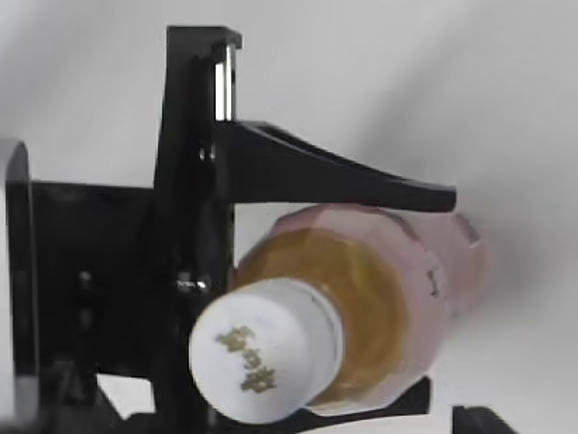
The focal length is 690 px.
The breadth of the cap at (x=267, y=351) is about 3.4 cm.
The Euclidean distance from the bottle at (x=382, y=303) to the cap at (x=267, y=351) measures 4.1 cm.
Between the bottle at (x=382, y=303) and the cap at (x=267, y=351), the lens is nearest to the cap.
